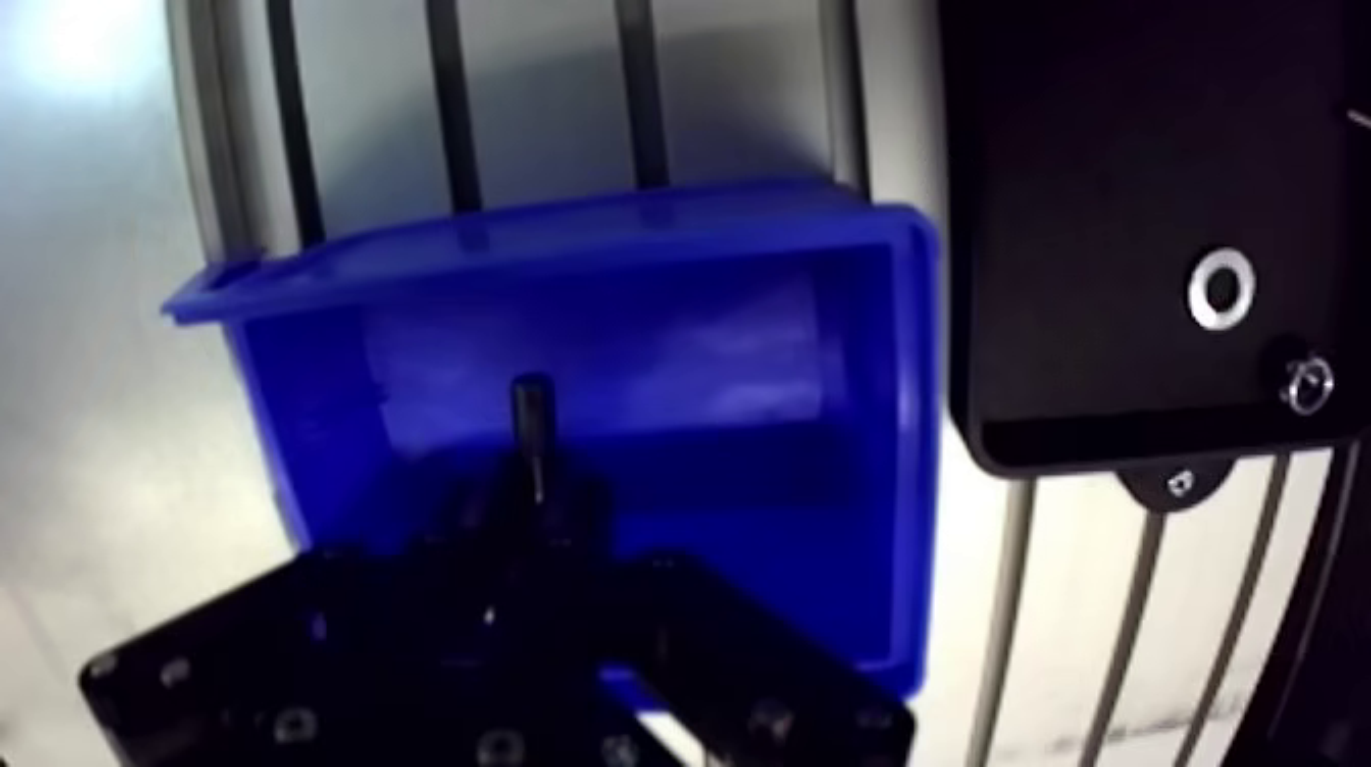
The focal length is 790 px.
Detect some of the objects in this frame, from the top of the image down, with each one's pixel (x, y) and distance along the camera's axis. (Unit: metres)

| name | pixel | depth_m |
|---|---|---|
| black rod | [282, 35] | 0.183 |
| black rod | [458, 96] | 0.189 |
| black rod | [643, 137] | 0.192 |
| black plastic tray | [1100, 149] | 0.170 |
| metal washer | [1202, 311] | 0.180 |
| blue plastic bin | [749, 372] | 0.205 |
| metal nut | [1310, 384] | 0.179 |
| metal nut | [174, 672] | 0.094 |
| metal nut | [770, 717] | 0.093 |
| metal nut | [874, 717] | 0.092 |
| metal nut | [292, 725] | 0.078 |

